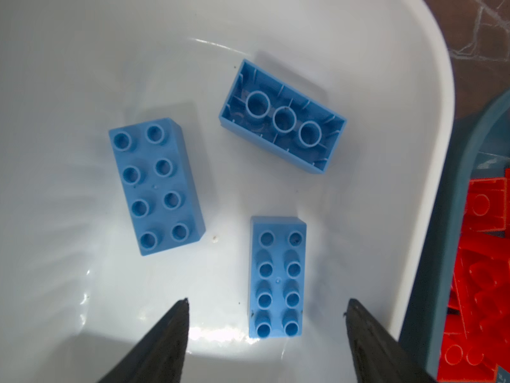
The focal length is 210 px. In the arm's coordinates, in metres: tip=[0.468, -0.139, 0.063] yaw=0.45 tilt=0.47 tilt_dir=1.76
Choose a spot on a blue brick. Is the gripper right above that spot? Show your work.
Blue brick: at (150, 153)
Going straight down, the gripper lands at: (259, 286)
Gap right in the image: about -0.058 m
Gap up in the image: about 0.069 m
Image right, in the arm's axes = (cos(yaw), sin(yaw)) = (cos(0.45), sin(0.45)) = (0.900, 0.435)
Image up, in the arm's axes = (-sin(yaw), cos(yaw)) = (-0.435, 0.900)
Move = gap right * image right + gap up * image up = -0.058 * (0.900, 0.435) + 0.069 * (-0.435, 0.900) = (-0.082, 0.037) m
New position = tip + move = (0.468, -0.139) + (-0.082, 0.037) = (0.386, -0.102) m
Length of the move = sqrt((-0.082)^2 + 0.037^2) = 0.090 m
Lined up (within 0.02 m)? 0.090 >= 0.02, so no
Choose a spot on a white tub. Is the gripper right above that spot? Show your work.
White tub: at (74, 68)
Going straight down, the gripper lands at: (259, 286)
Gap right in the image: about -0.083 m
Gap up in the image: about 0.101 m
Image right, in the arm's axes = (cos(yaw), sin(yaw)) = (cos(0.45), sin(0.45)) = (0.900, 0.435)
Image up, in the arm's axes = (-sin(yaw), cos(yaw)) = (-0.435, 0.900)
Move = gap right * image right + gap up * image up = -0.083 * (0.900, 0.435) + 0.101 * (-0.435, 0.900) = (-0.119, 0.055) m
New position = tip + move = (0.468, -0.139) + (-0.119, 0.055) = (0.349, -0.084) m
Length of the move = sqrt((-0.119)^2 + 0.055^2) = 0.131 m
Lined up (within 0.02 m)? 0.131 >= 0.02, so no
